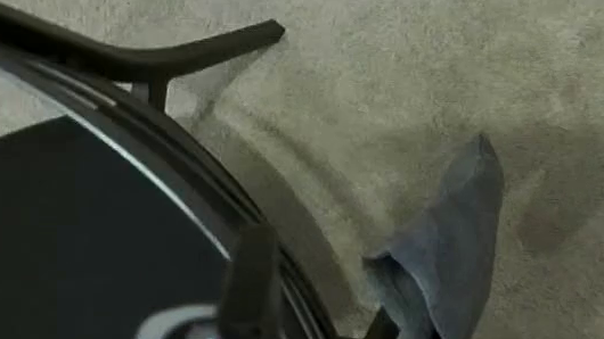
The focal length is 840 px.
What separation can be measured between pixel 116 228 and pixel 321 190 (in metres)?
0.50

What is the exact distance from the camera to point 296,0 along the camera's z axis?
47.90 inches

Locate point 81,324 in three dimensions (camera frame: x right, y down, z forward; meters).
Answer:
(-0.216, 0.153, 0.835)

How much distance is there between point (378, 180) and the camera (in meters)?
1.25

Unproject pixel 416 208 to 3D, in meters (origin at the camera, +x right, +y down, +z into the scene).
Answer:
(0.173, 0.059, 1.244)

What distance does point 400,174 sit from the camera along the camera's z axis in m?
1.24

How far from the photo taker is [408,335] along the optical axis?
60.2 centimetres

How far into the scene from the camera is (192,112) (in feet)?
4.20

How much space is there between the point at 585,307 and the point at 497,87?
0.36m

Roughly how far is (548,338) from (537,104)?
357mm

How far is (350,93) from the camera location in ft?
4.03

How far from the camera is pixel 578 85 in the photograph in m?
1.16

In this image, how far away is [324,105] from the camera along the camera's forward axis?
123.9 centimetres

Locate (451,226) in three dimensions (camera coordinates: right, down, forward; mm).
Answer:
(123, 47, 679)

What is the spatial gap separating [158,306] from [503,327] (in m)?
0.63

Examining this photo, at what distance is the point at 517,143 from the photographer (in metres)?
1.20

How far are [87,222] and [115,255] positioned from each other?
1.66 inches
